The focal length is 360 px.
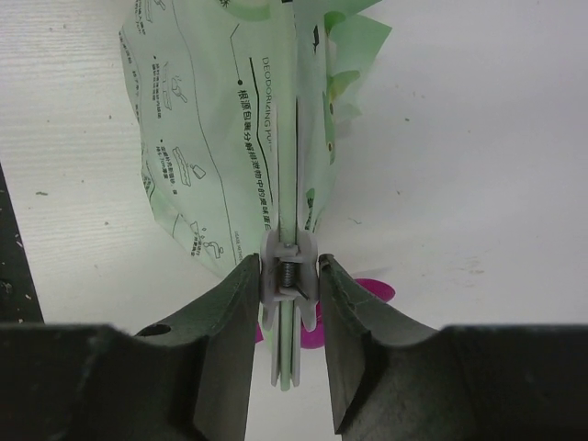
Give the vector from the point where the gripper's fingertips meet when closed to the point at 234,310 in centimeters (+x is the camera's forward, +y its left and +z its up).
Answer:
(-6.0, 1.3, -0.5)

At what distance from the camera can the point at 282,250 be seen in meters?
0.148

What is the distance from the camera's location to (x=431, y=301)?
427mm

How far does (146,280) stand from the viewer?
0.337m

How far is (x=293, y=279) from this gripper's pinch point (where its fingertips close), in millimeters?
7

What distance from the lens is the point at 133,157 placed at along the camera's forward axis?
0.315 m

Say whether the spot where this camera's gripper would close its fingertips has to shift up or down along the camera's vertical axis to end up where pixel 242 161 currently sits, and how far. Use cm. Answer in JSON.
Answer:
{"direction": "up", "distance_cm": 4.9}

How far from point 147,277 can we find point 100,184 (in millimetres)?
94

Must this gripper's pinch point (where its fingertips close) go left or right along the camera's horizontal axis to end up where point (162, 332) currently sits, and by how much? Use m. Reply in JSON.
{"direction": "left", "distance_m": 0.025}

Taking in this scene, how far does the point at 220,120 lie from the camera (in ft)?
0.602

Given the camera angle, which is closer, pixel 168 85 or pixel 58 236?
pixel 168 85

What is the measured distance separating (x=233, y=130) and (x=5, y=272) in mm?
276

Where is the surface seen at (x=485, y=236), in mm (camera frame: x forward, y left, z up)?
(430, -231, -18)

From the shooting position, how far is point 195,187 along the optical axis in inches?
8.30

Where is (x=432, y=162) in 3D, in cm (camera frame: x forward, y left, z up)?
(39.3, -15.2, 6.6)

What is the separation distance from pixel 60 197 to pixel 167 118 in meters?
0.174

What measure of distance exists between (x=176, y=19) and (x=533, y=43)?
410mm

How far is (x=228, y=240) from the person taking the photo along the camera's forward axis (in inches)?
8.64

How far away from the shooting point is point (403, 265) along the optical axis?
0.407 meters

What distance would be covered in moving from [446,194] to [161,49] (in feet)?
1.090

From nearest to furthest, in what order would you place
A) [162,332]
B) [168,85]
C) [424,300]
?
[162,332]
[168,85]
[424,300]

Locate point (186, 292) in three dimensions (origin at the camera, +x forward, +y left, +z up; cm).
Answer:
(34.9, 10.4, -6.9)

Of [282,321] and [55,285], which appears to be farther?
[55,285]

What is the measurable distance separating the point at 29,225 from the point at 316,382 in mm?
326

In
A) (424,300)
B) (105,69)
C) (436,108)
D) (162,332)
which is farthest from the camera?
(424,300)

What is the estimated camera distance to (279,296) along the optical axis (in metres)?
0.149

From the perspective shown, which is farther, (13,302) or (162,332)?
(13,302)
